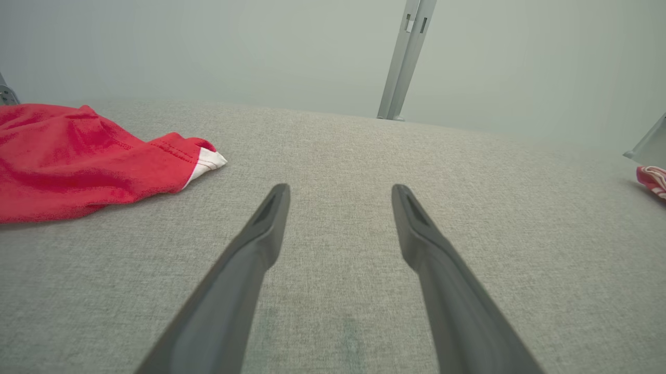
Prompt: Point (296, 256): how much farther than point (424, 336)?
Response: 2.8 centimeters

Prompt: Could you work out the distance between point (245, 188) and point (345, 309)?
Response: 12.9 centimeters

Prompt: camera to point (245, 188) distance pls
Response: 22.1 centimeters

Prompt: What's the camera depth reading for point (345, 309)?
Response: 15.4 centimeters

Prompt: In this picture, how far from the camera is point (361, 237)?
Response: 19.7 centimeters

